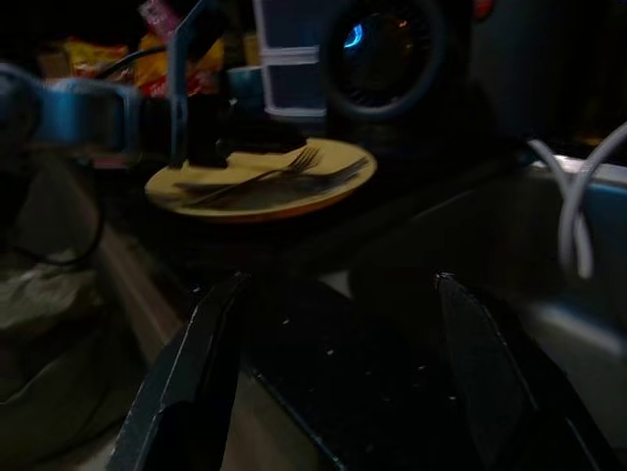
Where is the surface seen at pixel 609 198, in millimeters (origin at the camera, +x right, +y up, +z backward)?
(315, 23, -420)

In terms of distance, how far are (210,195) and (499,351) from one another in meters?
0.310

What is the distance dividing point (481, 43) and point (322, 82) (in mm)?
198

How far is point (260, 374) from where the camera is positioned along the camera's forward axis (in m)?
0.172

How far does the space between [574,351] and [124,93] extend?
0.541 m

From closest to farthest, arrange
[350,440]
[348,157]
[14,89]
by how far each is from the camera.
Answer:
[350,440] < [14,89] < [348,157]

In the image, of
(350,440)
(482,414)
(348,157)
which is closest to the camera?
(482,414)

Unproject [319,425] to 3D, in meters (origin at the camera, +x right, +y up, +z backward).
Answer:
(0.002, -0.076, -0.144)

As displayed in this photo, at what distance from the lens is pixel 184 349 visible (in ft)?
0.245

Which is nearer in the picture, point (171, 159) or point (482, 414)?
point (482, 414)

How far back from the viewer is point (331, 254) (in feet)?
1.046

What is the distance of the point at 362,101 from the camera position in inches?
17.57

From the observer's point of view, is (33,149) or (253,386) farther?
(33,149)

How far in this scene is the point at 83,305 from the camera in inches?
41.17

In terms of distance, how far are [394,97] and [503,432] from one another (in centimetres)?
39.9

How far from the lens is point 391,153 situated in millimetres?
458

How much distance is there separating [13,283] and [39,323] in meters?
0.136

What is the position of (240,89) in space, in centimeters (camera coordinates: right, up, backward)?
(-16.3, 28.5, -85.7)

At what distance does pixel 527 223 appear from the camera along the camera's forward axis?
0.471m

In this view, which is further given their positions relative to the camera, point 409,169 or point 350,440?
point 409,169

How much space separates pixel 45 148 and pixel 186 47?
0.414ft

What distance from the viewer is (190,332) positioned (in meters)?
0.079

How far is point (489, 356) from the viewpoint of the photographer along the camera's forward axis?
0.260 feet
